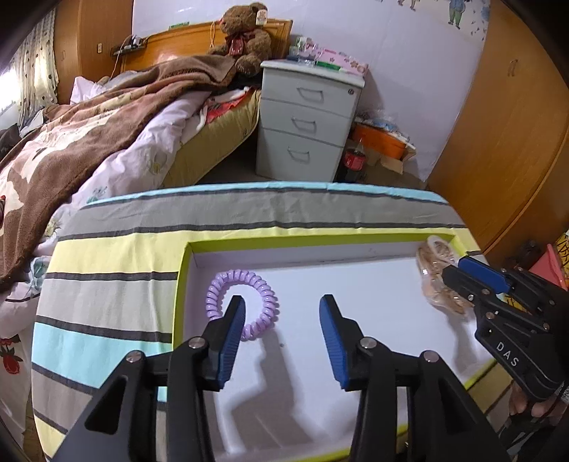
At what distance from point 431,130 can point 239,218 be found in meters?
1.370

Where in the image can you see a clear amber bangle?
(435,291)

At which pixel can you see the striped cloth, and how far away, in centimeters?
(117, 255), 16.6 centimeters

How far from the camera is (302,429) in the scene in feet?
0.345

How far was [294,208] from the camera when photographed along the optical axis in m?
0.230

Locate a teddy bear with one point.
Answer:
[243,33]

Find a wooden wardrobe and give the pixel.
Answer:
[508, 142]

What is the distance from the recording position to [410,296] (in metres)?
0.178

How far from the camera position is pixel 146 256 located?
0.171 metres

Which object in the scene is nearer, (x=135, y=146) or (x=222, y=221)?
(x=222, y=221)

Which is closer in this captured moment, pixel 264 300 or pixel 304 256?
pixel 264 300

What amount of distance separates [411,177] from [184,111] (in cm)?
135.7

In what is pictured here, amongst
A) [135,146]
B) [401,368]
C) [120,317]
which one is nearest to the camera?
[401,368]

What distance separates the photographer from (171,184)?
20.74 inches

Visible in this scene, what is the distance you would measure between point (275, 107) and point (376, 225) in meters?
0.782

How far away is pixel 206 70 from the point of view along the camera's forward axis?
25.72 inches

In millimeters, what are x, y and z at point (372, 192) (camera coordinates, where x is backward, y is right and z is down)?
(-269, 122, -70)

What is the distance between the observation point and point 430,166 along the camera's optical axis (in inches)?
44.13

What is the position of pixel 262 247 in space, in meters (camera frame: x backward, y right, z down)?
(-0.165, -0.014, 0.003)

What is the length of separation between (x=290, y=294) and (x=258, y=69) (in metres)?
0.919

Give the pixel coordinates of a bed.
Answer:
(106, 117)

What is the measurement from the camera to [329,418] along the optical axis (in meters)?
0.111

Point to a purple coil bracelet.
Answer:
[265,284]
